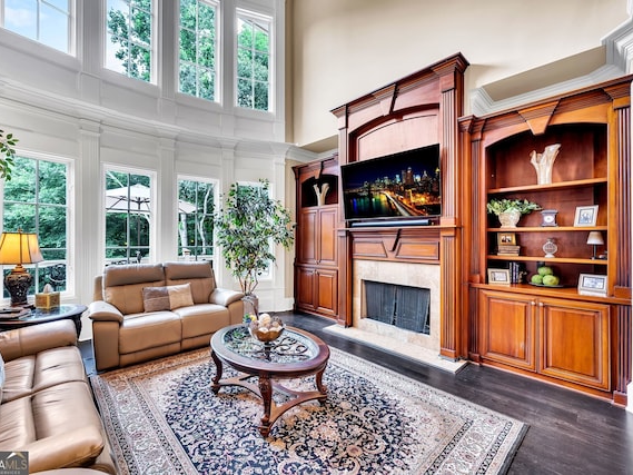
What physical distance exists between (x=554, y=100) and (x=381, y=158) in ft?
5.72

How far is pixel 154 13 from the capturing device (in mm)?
4558

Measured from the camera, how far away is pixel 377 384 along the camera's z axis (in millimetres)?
2785

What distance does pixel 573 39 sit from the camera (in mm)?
2816

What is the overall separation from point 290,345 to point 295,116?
4583mm

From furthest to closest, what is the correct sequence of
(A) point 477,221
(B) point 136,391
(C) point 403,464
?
(A) point 477,221, (B) point 136,391, (C) point 403,464

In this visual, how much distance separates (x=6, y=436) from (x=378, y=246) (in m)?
3.72

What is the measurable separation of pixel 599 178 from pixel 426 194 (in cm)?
152

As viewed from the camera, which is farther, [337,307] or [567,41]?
[337,307]

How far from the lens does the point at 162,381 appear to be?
2.77 m

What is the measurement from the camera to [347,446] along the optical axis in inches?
76.4

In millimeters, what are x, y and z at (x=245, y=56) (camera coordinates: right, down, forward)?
(-1292, -3281, 5495)

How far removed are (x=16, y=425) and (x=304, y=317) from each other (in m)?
3.94

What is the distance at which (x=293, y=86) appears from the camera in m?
5.86

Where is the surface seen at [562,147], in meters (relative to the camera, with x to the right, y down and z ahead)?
(2.56, -0.94, 3.20)

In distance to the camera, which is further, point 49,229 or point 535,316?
point 49,229

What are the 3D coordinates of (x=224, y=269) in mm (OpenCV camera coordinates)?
(-1587, 553, 5203)

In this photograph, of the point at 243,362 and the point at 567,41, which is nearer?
the point at 243,362

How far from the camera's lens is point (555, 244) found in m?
3.22

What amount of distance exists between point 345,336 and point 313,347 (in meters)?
1.82

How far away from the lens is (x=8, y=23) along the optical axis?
3.40m

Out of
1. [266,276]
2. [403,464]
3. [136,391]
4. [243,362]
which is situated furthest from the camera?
[266,276]

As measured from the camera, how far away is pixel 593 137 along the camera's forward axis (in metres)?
3.04
